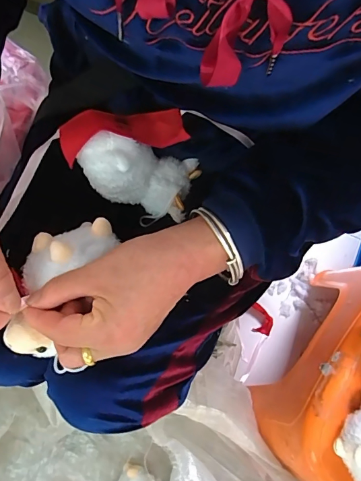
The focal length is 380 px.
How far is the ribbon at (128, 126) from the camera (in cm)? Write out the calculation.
Endpoints: (59, 141), (181, 116)
Physical size ≈ 11.0 cm
Size in the image = √((181 - 59)² + (141 - 116)²) = 125 px
Distance from the camera = focal length × physical size / size in the image = 380 × 11.0 / 125 = 33.4 cm
